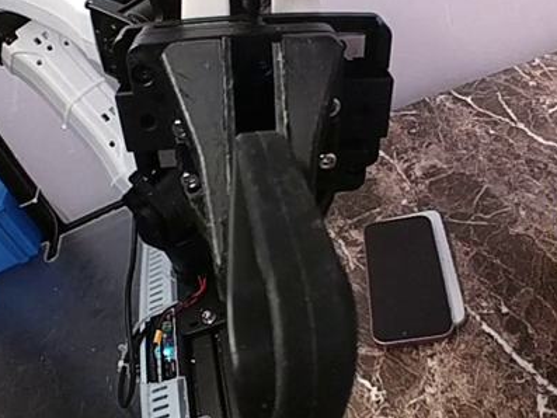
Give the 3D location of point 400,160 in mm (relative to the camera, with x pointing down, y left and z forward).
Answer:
(-60, -151, 583)

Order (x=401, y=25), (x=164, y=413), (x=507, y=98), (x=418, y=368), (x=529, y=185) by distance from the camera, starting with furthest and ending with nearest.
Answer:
(x=401, y=25) > (x=507, y=98) > (x=529, y=185) > (x=164, y=413) > (x=418, y=368)

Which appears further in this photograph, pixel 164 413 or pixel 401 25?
pixel 401 25

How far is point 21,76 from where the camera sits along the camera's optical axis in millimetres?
421

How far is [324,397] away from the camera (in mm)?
61

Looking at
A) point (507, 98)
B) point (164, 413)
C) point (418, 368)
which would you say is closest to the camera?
point (418, 368)

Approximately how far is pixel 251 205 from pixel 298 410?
3.2 centimetres

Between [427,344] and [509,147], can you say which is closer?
[427,344]

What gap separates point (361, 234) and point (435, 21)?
36.6 cm

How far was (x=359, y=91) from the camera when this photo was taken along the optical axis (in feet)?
0.568

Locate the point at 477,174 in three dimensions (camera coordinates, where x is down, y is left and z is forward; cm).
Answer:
(-4.0, -22.7, 51.8)

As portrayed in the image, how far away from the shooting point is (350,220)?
0.532 metres

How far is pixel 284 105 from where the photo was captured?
0.133 metres

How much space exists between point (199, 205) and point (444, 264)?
33.7 centimetres

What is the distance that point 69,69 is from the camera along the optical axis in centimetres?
41.5

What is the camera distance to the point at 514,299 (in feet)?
1.272

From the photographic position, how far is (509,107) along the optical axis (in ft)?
1.927

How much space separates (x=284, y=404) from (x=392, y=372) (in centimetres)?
35.3

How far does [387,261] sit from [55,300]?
0.439m

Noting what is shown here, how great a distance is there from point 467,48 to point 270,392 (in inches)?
29.32

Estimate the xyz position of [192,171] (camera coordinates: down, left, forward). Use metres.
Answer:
(-0.013, 0.030, 0.168)

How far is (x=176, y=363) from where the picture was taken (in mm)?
456

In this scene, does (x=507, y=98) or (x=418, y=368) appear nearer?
(x=418, y=368)
